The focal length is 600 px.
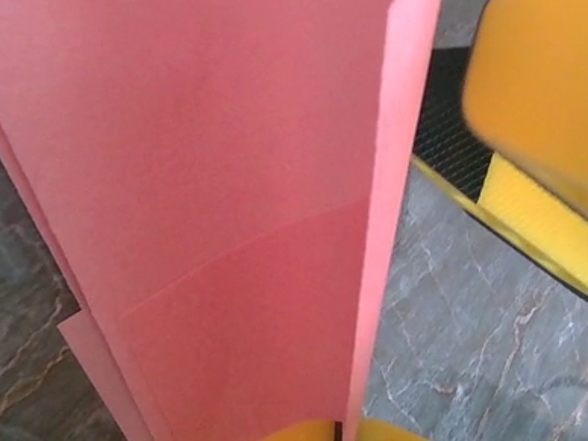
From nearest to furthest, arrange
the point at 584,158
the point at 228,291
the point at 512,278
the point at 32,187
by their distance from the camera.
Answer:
the point at 584,158, the point at 32,187, the point at 228,291, the point at 512,278

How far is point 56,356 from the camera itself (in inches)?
3.09

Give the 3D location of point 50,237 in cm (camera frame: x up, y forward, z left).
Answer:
(-0.2, 7.6, 3.0)

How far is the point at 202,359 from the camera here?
0.307 feet

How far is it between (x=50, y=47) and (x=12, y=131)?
0.035 ft

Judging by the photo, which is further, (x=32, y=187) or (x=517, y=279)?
(x=517, y=279)

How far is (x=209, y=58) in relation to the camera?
8.7 centimetres

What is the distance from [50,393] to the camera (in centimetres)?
7.8

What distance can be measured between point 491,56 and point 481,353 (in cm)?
12.3

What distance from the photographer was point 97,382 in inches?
3.26

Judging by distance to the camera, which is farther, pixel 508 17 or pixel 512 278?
pixel 512 278

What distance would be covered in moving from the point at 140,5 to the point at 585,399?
0.229 metres

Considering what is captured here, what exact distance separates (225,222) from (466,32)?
0.259 ft

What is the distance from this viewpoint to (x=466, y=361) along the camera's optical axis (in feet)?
0.512

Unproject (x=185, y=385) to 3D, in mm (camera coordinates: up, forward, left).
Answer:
(-25, 92, 16)

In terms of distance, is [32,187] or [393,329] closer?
[32,187]

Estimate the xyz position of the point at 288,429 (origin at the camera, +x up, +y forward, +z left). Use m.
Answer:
(-0.030, 0.086, 0.001)

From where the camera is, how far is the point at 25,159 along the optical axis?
72 millimetres

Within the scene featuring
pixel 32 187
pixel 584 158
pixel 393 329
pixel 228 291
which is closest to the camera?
pixel 584 158

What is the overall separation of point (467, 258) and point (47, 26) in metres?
0.112

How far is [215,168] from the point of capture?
0.090 m

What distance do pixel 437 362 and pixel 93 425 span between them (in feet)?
0.293

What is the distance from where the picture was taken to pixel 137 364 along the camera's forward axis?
86 millimetres
